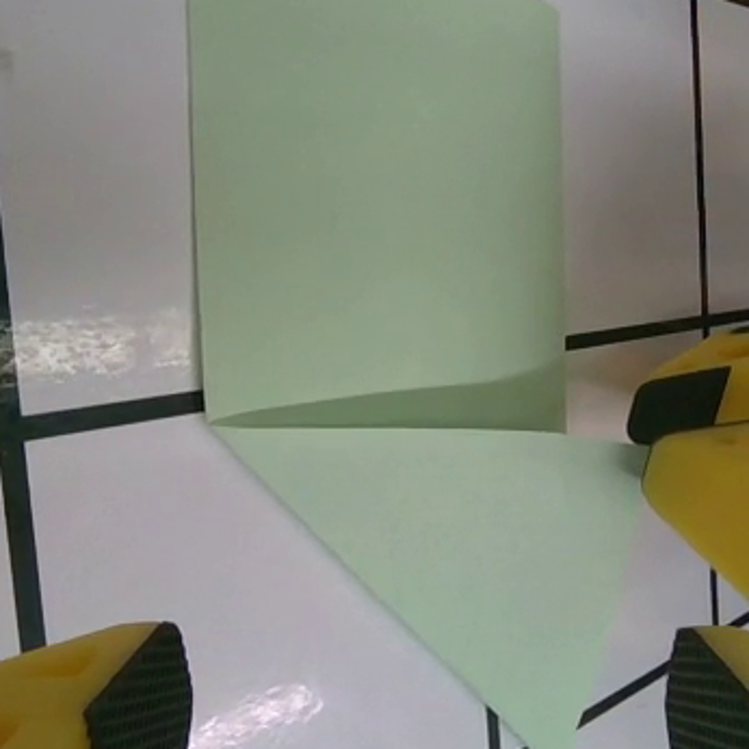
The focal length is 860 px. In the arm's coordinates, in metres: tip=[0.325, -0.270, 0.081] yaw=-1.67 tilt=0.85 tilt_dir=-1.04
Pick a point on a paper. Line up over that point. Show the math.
Paper: pixel (379, 187)
Where the gripper would land: (145, 552)
Gap right in the picture ≈ 0.049 m
Gap up in the picture ≈ 0.068 m
Picture right, in the arm's axes = (cos(yaw), sin(yaw)) = (cos(-1.67), sin(-1.67)) = (-0.099, -0.995)
Picture up, in the arm's axes = (-sin(yaw), cos(yaw)) = (0.995, -0.099)
Move = gap right · picture right + gap up · picture up = 0.049 · (-0.099, -0.995) + 0.068 · (0.995, -0.099) = (0.063, -0.055) m
Target = tip + move = (0.325, -0.270) + (0.063, -0.055) = (0.388, -0.325) m
Distance to move = √(0.063² + (-0.055)²) = 0.084 m
Lined up to begin with (within 0.02 m)? 0.084 ≥ 0.02, so no
